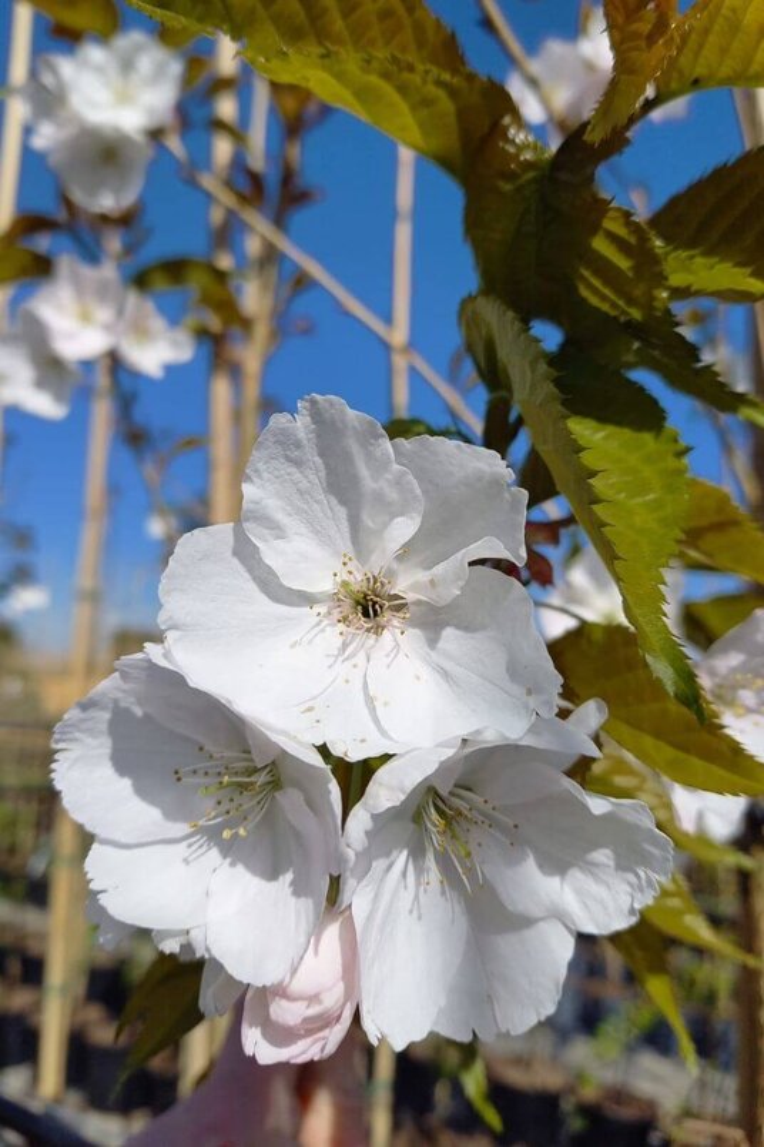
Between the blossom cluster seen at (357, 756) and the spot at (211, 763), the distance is 1.2 inches.
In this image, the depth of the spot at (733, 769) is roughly 6.6 inches.
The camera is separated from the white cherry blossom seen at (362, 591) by 7.0 inches.
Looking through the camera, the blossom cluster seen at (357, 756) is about 6.1 inches away.
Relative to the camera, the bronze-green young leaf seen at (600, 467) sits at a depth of 6.6 inches.
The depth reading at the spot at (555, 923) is 6.6 inches.
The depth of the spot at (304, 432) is 6.6 inches.
